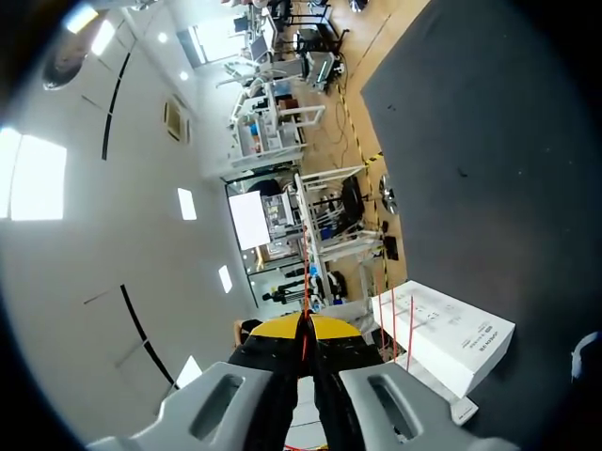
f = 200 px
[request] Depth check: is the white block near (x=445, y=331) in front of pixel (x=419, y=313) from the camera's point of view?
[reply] yes
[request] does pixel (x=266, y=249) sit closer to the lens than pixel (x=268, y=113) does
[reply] no
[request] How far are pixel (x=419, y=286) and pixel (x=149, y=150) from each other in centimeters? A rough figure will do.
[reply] Roughly 326 cm in a straight line.
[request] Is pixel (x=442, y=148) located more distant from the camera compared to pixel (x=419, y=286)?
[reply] no
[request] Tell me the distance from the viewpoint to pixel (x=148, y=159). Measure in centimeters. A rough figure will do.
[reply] Close to 202 cm.
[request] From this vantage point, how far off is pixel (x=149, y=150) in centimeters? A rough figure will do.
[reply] Pixel (x=149, y=150) sits about 202 cm away.
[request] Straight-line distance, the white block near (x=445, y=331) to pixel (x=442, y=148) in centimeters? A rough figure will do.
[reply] It comes to 27 cm.
